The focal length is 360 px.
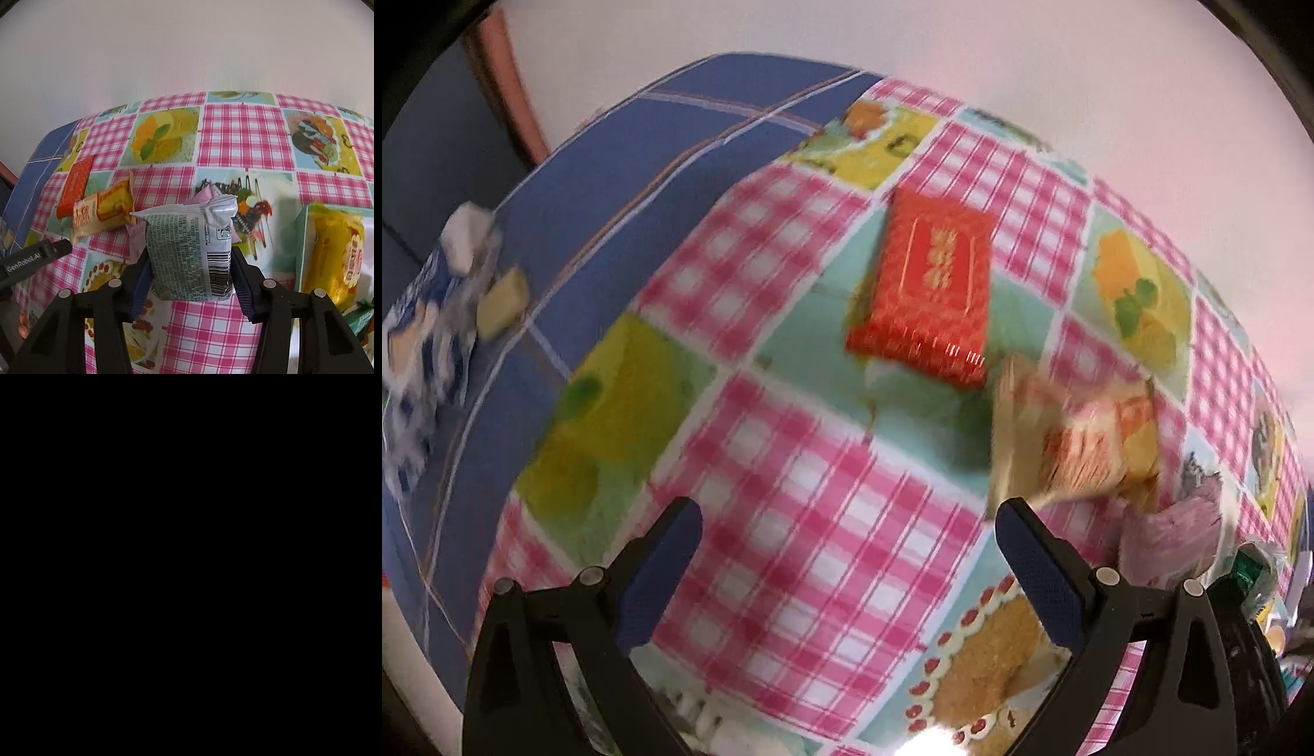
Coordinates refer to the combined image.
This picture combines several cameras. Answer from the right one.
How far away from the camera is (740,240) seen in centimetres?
13.6

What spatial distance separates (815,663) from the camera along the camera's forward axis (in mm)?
91

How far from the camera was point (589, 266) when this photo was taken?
0.129 m

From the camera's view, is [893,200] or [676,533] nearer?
[676,533]

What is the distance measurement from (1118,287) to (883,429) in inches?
6.52

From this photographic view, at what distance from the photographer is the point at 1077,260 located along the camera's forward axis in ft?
0.505

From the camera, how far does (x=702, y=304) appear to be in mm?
126

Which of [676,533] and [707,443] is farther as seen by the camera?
[707,443]

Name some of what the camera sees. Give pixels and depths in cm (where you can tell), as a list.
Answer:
- red box (924, 290)
- orange-yellow packet (1082, 437)
- pink checked tablecloth (791, 559): 10.2 cm
- blue cloth (615, 174): 15.1 cm
- blue-and-white bag (424, 350)

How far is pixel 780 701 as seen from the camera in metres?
0.085

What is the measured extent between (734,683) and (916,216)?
0.199 m

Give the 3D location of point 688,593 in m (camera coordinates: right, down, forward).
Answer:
(-0.050, 0.062, 0.094)

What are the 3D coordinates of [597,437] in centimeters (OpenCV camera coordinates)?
(-9.0, 1.4, 10.6)

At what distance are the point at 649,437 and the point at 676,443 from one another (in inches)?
0.43

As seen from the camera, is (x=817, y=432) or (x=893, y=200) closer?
(x=817, y=432)

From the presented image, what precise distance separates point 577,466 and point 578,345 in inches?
1.98

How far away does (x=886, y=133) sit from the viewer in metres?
0.174

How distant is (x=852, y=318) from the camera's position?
12.9 centimetres
